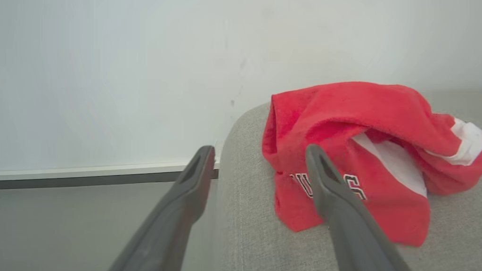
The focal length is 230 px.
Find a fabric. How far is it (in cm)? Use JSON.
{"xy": [438, 165], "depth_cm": 15.7}
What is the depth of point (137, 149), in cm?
58.6
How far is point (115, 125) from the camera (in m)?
0.537
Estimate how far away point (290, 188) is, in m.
0.191
